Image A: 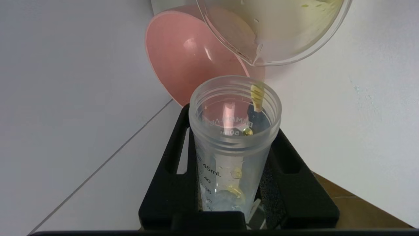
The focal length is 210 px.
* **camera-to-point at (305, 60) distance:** 23.3 cm
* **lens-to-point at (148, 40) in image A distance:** 24.0 cm
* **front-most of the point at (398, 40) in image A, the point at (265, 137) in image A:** the point at (265, 137) in image A
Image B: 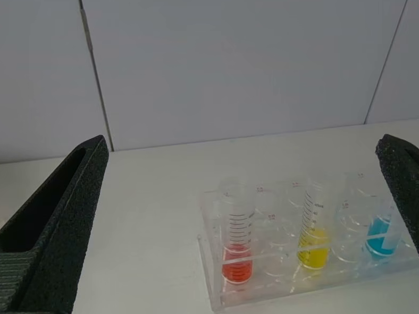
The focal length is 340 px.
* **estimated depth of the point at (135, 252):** 38.0 cm
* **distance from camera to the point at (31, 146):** 47.4 cm
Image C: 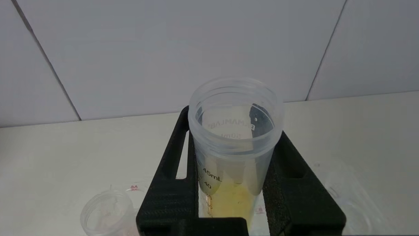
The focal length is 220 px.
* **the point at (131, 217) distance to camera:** 26.8 cm
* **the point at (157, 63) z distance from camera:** 31.6 cm
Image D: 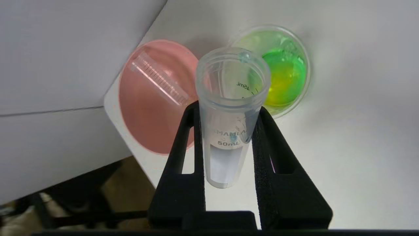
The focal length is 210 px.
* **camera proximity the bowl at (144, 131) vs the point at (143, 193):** the bowl at (144, 131)
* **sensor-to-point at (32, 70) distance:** 28.1 cm
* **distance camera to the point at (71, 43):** 28.8 cm
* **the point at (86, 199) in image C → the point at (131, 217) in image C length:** 6.9 cm
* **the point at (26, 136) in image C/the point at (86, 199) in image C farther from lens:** the point at (26, 136) in image C
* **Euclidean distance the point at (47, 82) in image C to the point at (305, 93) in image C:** 41.7 cm
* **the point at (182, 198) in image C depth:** 7.1 cm
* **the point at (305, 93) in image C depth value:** 40.2 cm
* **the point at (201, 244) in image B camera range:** 38.2 cm
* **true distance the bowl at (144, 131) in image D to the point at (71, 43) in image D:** 15.6 cm
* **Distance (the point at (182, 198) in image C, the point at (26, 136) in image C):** 40.1 cm
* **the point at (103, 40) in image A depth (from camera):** 27.6 cm
